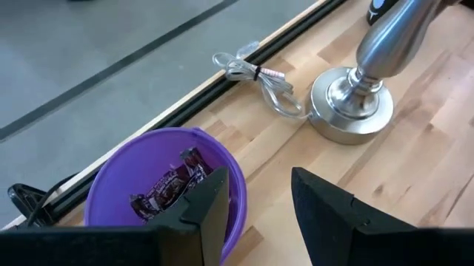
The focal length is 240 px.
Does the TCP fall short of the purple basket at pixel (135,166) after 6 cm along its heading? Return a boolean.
true

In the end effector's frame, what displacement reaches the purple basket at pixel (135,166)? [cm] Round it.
left by 13; down by 7; forward by 14

